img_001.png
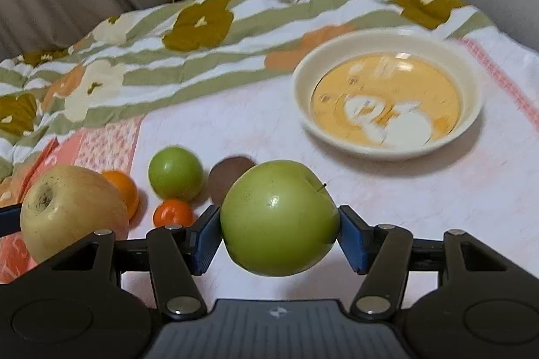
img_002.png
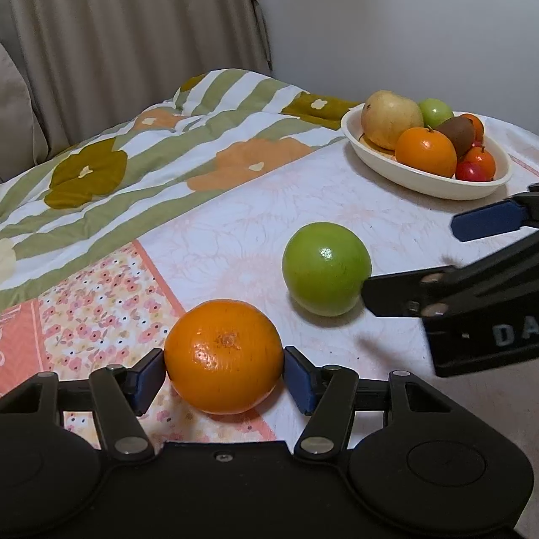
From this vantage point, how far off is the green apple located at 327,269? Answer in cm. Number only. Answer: 15.7
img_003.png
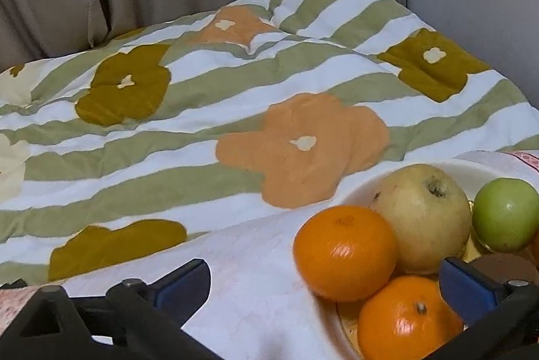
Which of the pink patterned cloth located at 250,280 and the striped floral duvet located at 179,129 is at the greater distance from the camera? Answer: striped floral duvet
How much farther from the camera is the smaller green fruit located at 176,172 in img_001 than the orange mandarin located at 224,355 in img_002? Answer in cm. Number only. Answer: 14.4
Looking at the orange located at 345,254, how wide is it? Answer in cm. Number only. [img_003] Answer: 5.8
